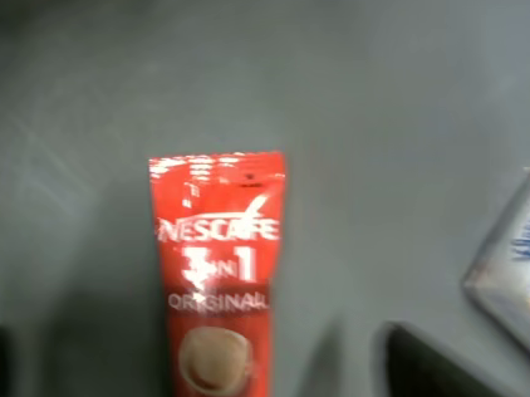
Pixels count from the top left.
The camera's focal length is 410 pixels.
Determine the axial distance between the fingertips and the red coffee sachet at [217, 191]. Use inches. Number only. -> 1.1
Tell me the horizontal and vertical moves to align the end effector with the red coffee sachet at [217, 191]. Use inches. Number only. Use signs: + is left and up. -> -0.2, +1.1
